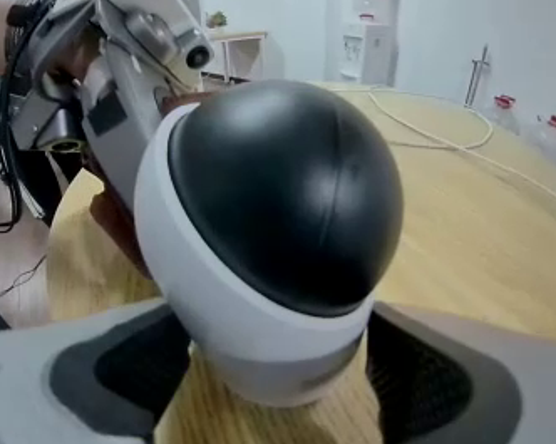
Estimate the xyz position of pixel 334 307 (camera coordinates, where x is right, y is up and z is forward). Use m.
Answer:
(0.018, -0.028, 0.081)

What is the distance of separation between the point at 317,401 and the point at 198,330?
0.232 feet

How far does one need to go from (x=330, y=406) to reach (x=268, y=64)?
2914 millimetres

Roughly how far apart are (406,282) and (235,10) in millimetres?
3337

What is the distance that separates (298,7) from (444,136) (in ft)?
7.50

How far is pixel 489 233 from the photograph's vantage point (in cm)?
16.6

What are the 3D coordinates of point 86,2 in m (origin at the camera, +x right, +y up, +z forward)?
(-0.092, 0.098, 0.074)

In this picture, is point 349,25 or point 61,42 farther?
point 349,25

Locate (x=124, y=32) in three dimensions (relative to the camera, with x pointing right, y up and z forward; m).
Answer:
(-0.075, 0.087, 0.089)

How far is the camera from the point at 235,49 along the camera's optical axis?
2634mm

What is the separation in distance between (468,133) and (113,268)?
0.42 metres

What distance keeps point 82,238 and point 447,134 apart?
0.41 metres

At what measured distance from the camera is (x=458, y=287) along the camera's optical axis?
0.456 ft

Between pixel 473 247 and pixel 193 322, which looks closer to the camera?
pixel 193 322

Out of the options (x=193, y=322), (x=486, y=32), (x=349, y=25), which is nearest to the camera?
(x=193, y=322)

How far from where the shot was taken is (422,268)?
0.495ft

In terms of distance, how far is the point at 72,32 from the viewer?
8.0 cm

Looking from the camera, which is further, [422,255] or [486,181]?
[486,181]

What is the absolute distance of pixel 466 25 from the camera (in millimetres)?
1110

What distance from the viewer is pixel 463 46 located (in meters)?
1.20

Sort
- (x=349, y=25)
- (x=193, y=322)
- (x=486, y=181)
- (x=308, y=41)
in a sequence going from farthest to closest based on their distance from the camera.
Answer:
1. (x=308, y=41)
2. (x=349, y=25)
3. (x=486, y=181)
4. (x=193, y=322)

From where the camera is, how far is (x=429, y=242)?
0.17 meters

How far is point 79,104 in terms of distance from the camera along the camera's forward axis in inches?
4.60
